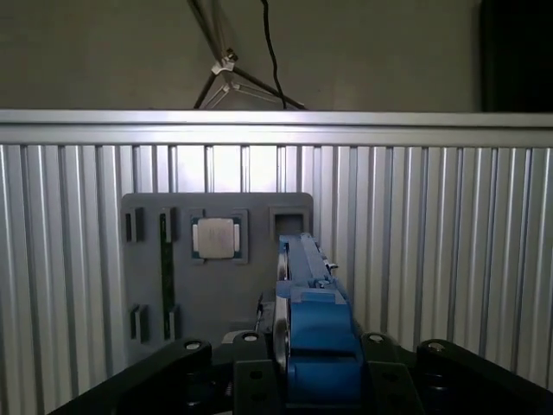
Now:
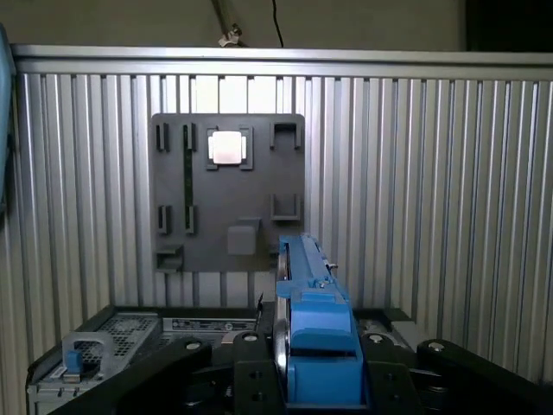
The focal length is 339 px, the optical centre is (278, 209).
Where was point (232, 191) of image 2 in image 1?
[224, 288]
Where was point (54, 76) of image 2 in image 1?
[0, 147]
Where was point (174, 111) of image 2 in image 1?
[150, 190]
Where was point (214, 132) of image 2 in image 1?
[200, 220]
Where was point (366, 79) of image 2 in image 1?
[389, 147]
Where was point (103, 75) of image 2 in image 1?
[61, 145]
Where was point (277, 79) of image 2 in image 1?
[278, 149]
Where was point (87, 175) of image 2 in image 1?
[43, 269]
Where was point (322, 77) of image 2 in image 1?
[334, 146]
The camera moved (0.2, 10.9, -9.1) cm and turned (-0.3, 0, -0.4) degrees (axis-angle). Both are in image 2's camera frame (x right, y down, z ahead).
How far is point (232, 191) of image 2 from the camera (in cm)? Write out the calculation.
Match in image 1: (224, 288)
Lens distortion: small
Without the rotation = (224, 288) rotated by (0.3, 0, 0.4) degrees = (224, 286)
Shift in y = 286 − 191 = 95 px
Pixels from centre = 286 − 209 = 77 px
Depth = (focal length × move down − pixels from centre × move ahead) / shift = (339 × 10.9 − 77 × (-9.1)) / 95 = (3695.1 − (-700.7)) / 95 = 4395.8 / 95 = 46.3 cm
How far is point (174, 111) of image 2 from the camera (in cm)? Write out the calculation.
Match in image 1: (150, 190)
Lens distortion: small
Without the rotation = (150, 190) rotated by (0.3, 0, 0.4) degrees = (150, 187)
Shift in y = 187 − 111 = 76 px
Pixels from centre = 187 − 209 = -22 px
Depth = (focal length × move down − pixels from centre × move ahead) / shift = (339 × 10.9 − (-22) × (-9.1)) / 76 = (3695.1 − 200.2) / 76 = 3494.9 / 76 = 46.0 cm
